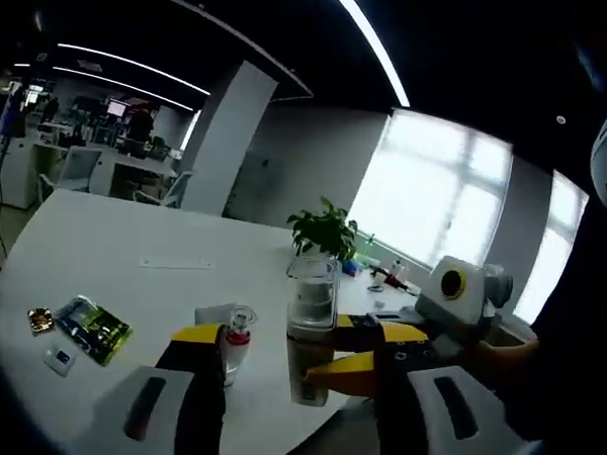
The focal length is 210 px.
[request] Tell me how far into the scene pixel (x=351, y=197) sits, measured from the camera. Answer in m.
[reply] 2.75 m
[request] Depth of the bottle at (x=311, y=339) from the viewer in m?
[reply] 0.11 m
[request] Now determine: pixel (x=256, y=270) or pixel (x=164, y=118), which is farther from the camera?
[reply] pixel (x=164, y=118)
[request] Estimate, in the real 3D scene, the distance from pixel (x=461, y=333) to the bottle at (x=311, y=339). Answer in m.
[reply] 0.13 m
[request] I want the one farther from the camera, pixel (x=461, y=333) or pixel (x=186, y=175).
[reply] pixel (x=186, y=175)
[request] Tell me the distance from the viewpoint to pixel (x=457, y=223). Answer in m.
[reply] 1.94 m
